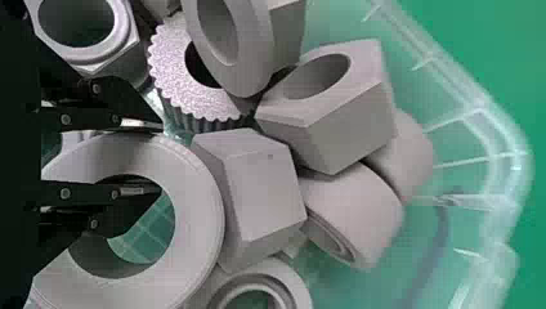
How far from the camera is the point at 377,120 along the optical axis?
0.163m

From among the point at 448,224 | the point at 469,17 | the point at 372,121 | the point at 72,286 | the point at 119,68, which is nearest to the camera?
the point at 72,286

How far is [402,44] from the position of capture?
184mm

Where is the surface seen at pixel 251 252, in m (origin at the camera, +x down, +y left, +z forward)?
(0.060, 0.014, 0.173)

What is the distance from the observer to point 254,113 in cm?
23.0

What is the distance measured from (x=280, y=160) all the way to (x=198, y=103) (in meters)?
0.091

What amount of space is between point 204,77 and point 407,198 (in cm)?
20.6

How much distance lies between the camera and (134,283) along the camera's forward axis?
0.440 ft

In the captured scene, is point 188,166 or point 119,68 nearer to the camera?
point 188,166

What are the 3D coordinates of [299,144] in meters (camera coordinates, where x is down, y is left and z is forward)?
(-0.008, -0.016, 0.173)

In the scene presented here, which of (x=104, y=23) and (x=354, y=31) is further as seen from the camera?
(x=104, y=23)

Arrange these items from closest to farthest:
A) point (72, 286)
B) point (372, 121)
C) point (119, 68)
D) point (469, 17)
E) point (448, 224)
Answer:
point (72, 286)
point (372, 121)
point (448, 224)
point (119, 68)
point (469, 17)

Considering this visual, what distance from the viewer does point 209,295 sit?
0.196m

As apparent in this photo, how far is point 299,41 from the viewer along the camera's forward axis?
181mm

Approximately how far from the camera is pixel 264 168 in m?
0.165

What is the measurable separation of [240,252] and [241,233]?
19mm

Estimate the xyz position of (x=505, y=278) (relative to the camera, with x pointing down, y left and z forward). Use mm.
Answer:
(74, -140, 167)

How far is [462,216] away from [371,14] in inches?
5.88

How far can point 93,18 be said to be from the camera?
9.62 inches

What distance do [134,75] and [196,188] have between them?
0.559 ft

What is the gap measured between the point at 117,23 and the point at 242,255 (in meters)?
0.204

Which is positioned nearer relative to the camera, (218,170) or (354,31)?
(218,170)

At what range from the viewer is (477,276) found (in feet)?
0.518
